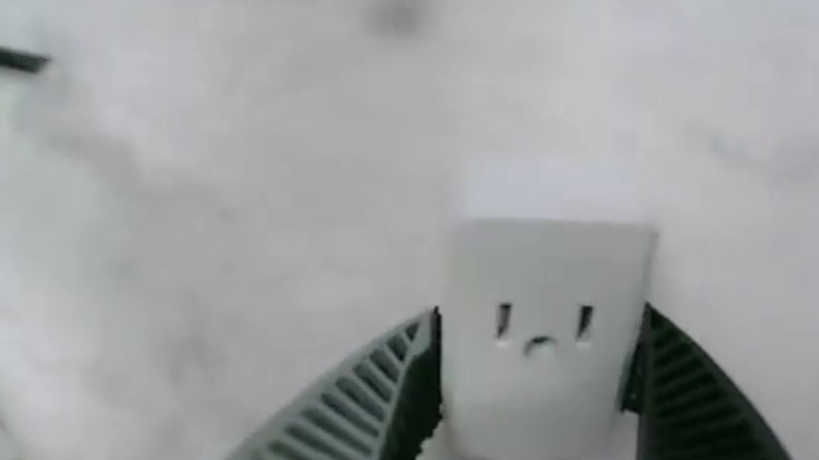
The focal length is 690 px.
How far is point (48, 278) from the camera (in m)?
0.14
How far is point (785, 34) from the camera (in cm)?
11.8
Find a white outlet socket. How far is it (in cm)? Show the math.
Position in the image: (552, 236)
Edge pixels: (441, 308), (635, 334)
Span in pixels = √((635 − 441)² + (334 − 308)²) = 196 px
Actual span ≈ 3.0 cm
Distance = focal length × actual span ÷ span in pixels = 690 × 3.0 ÷ 196 = 10.6 cm
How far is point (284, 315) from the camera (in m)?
0.14
